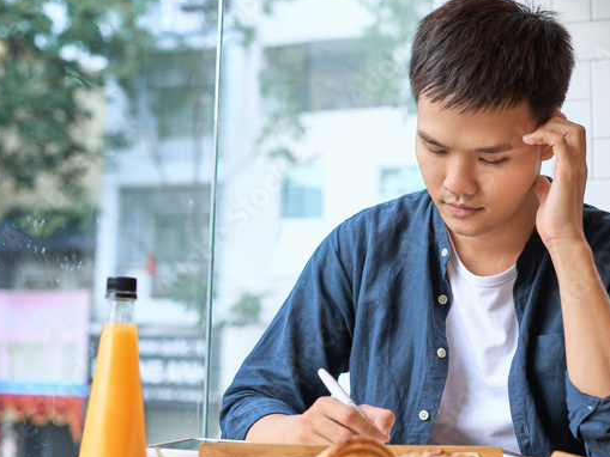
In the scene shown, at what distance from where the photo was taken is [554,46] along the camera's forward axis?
153cm

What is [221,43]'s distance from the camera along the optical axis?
2.42 metres

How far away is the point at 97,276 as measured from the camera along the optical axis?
3.46 meters

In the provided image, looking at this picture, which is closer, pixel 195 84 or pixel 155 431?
pixel 155 431

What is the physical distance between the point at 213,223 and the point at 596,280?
1.40 meters

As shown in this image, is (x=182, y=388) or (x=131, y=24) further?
(x=131, y=24)

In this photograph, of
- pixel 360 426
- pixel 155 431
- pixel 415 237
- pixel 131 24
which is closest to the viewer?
pixel 360 426

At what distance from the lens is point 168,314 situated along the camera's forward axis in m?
3.59

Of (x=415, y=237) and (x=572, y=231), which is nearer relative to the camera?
(x=572, y=231)

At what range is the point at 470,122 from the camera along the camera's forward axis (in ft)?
4.65

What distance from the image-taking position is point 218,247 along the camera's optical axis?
9.09 feet

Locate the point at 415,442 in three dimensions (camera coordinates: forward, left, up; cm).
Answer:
(146, -17, -33)

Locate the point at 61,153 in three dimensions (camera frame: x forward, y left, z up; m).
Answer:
(4.30, 1.09, 0.33)

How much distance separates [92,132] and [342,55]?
1.22 m

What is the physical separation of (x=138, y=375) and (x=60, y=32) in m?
3.58

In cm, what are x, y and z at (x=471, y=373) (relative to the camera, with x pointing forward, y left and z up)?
(151, -27, -23)

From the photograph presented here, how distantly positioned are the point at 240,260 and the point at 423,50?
7.60ft

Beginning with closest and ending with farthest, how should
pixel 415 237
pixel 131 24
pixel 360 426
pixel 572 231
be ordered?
pixel 360 426 → pixel 572 231 → pixel 415 237 → pixel 131 24

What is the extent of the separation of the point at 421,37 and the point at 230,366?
82.1 inches

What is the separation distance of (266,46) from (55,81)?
974 millimetres

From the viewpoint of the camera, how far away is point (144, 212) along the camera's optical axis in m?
3.82

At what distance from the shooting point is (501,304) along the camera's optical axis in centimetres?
155

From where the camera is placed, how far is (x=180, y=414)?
118 inches
